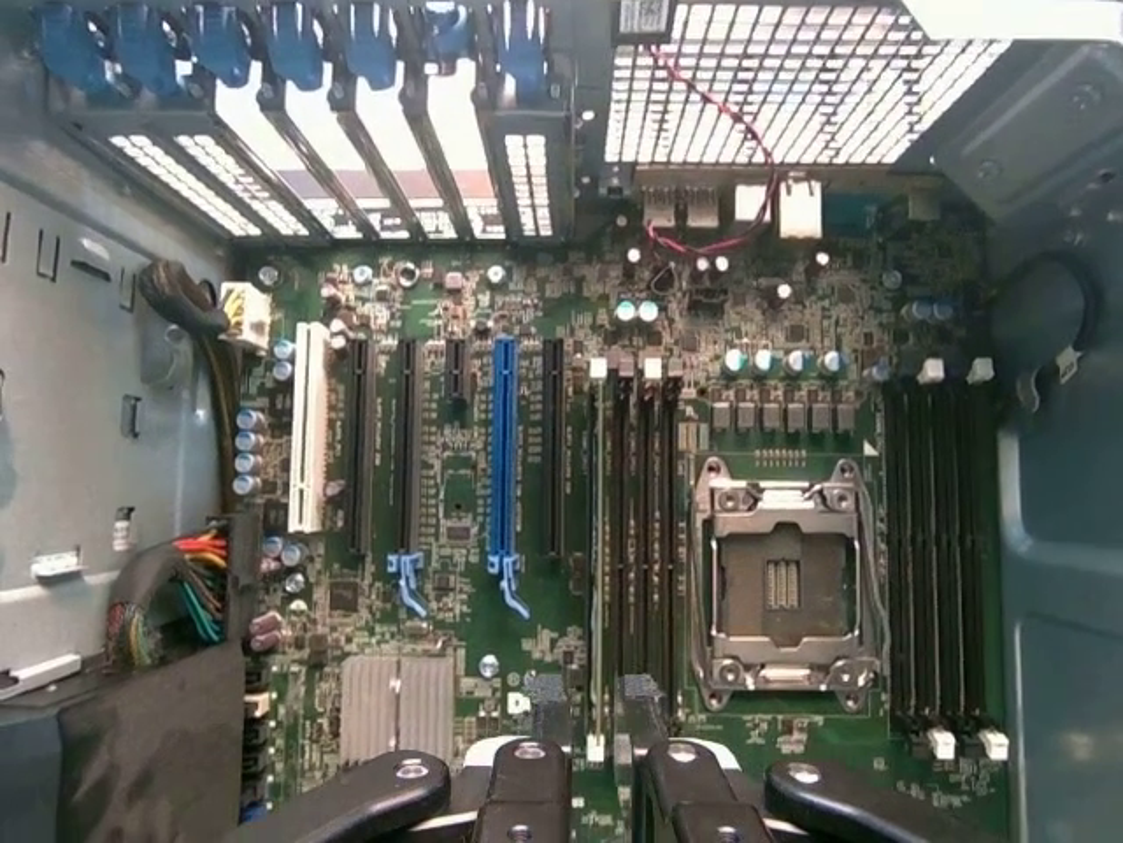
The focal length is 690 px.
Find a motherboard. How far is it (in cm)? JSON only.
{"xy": [544, 475], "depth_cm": 28.8}
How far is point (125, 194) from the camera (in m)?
0.232
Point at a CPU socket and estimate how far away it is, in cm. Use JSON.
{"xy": [785, 605], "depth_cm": 28.5}
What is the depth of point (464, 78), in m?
0.195
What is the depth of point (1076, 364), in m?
0.249
